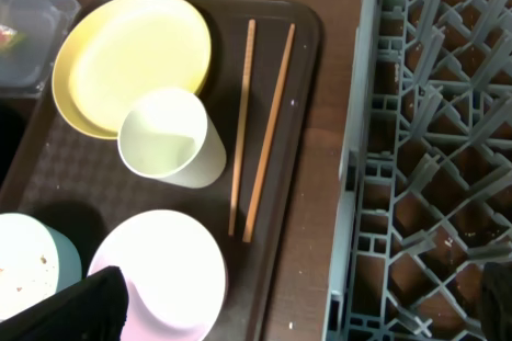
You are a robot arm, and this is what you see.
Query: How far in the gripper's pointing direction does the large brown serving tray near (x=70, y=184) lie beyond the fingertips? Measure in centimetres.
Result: Looks like 25.9 cm.
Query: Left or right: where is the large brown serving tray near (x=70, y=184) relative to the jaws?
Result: Left, judging by the image.
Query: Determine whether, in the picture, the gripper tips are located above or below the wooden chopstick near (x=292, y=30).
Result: The gripper tips appear below the wooden chopstick near (x=292, y=30) in the picture.
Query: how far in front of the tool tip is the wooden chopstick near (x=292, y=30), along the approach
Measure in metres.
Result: Estimated 0.344 m.
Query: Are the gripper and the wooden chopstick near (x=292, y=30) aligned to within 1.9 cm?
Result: No
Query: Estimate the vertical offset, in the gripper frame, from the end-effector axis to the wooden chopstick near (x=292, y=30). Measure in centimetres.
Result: The TCP, moving up or down in the tool frame to center on the wooden chopstick near (x=292, y=30), needs to go 4.5 cm up.
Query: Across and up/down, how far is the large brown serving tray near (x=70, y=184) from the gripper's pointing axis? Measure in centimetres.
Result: Move 23.9 cm to the left and 10.2 cm down.
